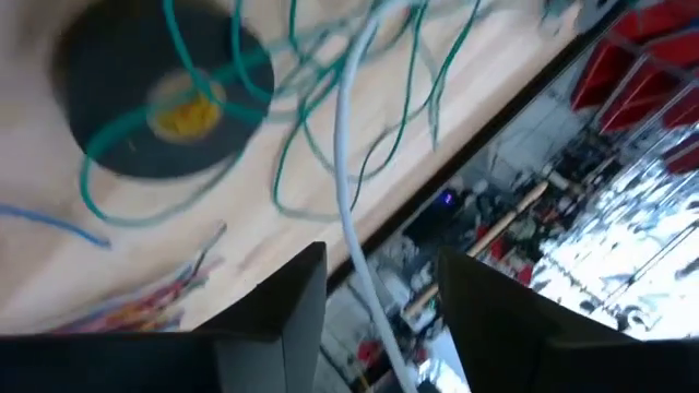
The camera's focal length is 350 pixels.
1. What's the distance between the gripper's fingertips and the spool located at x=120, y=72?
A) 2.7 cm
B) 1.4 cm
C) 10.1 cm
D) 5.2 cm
C) 10.1 cm
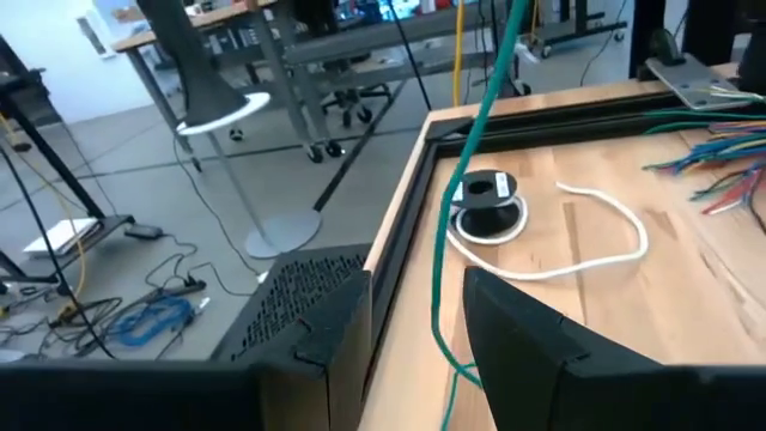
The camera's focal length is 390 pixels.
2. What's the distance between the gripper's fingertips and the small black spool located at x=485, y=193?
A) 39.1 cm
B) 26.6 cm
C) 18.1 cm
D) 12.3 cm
B) 26.6 cm
